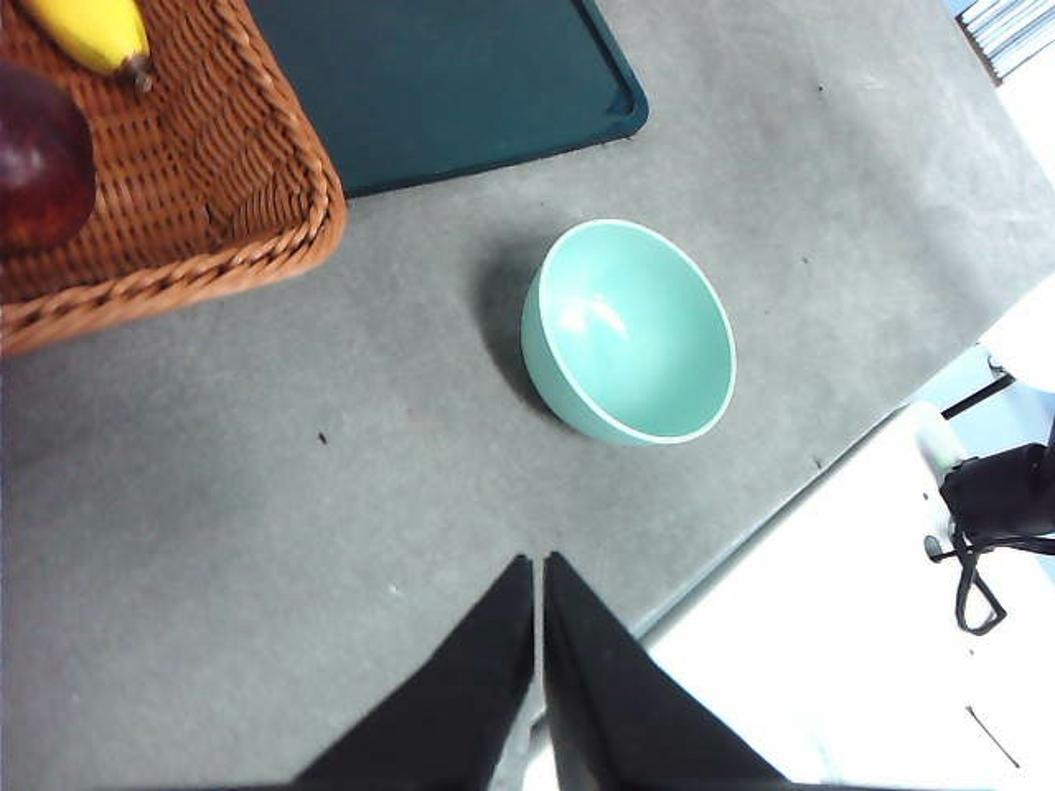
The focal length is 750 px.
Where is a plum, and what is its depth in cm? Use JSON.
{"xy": [35, 157], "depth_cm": 24.0}
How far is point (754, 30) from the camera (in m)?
0.629
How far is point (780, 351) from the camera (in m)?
0.509
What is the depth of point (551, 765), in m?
0.331
